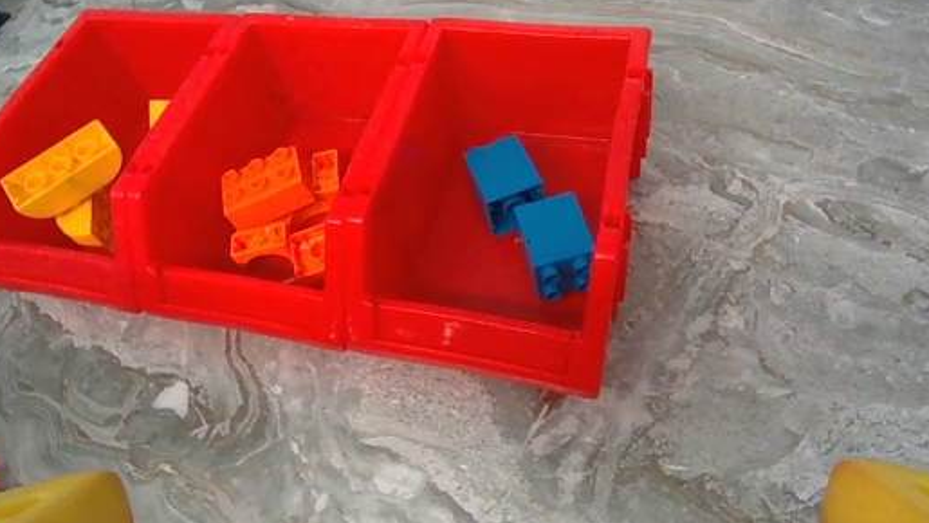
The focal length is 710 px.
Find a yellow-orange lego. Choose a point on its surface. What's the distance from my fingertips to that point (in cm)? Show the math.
Where the fingertips would meet: pixel (477, 501), depth: about 9.3 cm
Yellow-orange lego: pixel (67, 172), depth: about 40.2 cm
Ahead = object depth - fingertip depth = 40.2 - 9.3 = 30.9 cm
Right of the fingertips: about -23.2 cm
Down from the fingertips: about -7.2 cm
Distance = sqrt(ahead^2 + right^2 + down^2) = sqrt(30.9^2 + (-23.2)^2 + (-7.2)^2) = 39.3 cm
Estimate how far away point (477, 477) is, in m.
0.320
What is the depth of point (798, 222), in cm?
36.8
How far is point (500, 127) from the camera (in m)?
0.431
